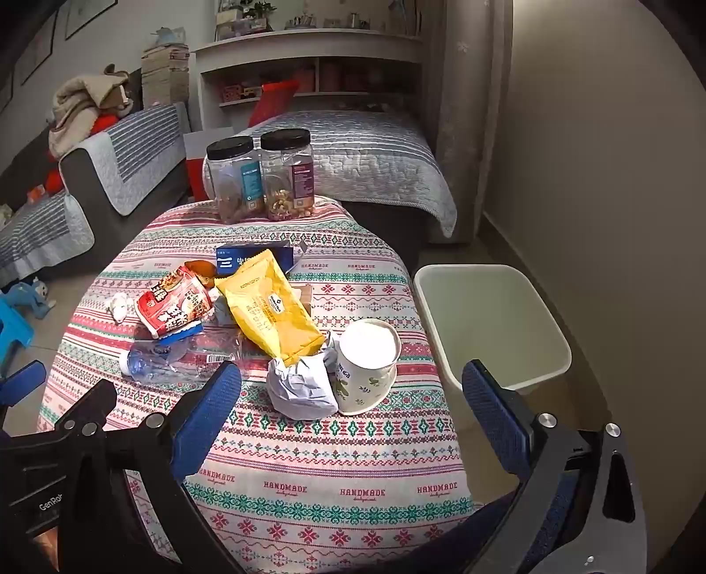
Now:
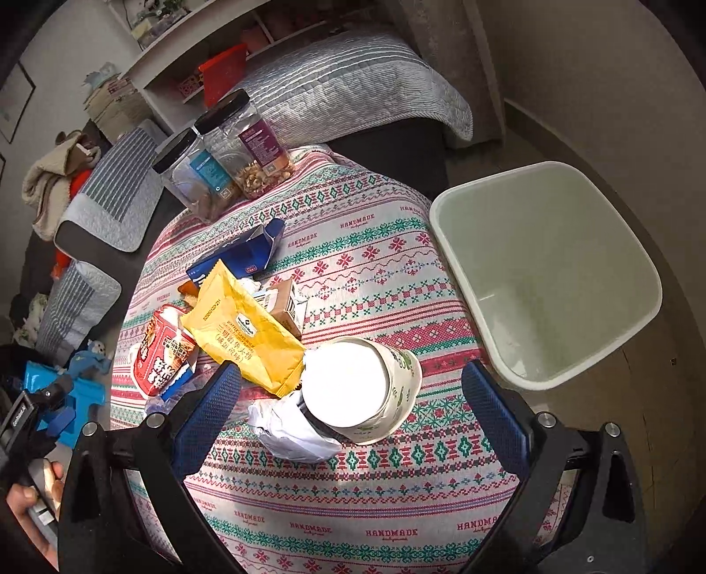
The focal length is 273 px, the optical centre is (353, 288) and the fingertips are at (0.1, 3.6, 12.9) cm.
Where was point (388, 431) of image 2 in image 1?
[367, 408]
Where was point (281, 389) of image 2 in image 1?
[287, 361]
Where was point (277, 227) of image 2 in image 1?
[304, 247]
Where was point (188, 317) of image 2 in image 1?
[225, 281]
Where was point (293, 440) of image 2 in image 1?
[305, 395]
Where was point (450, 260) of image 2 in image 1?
[425, 309]
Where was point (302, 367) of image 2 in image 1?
[311, 346]
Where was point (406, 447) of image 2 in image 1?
[379, 422]
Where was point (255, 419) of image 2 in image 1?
[278, 370]
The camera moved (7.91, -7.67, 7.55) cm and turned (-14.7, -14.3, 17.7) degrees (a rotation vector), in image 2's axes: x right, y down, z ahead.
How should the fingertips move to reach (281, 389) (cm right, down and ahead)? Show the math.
Same point in image 1: (287, 361)
Lens distortion: small
Without the rotation = (287, 361) rotated by (14.7, 14.3, -17.7) degrees = (370, 295)
Disparity in y = 295 − 389 = -94 px
Pixels from centre = 295 − 288 = 7 px
Depth = (focal length × move down − pixels from centre × move ahead) / disparity = (273 × (-7.67) − 7 × 7.55) / (-94) = (-2093.91 − 52.85) / (-94) = -2146.76 / (-94) = 22.8 cm
Right of the camera ≈ -6.5 cm
Down from the camera ≈ 9.1 cm
Offset = (right, down, depth) − fingertips = (-6.5, 9.1, 22.8) − (0.1, 3.6, 12.9) = (-6.6, 5.5, 9.9) cm
Between the fingers? no
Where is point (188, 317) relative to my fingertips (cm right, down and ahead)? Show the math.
Same point in image 1: (225, 281)
Lens distortion: too large to triangulate
Depth by eye ≈ 22.6 cm
Right of the camera ≈ -15.8 cm
Down from the camera ≈ 2.8 cm
Offset = (right, down, depth) − fingertips = (-15.8, 2.8, 22.6) − (0.1, 3.6, 12.9) = (-15.9, -0.8, 9.7) cm
Between the fingers? no
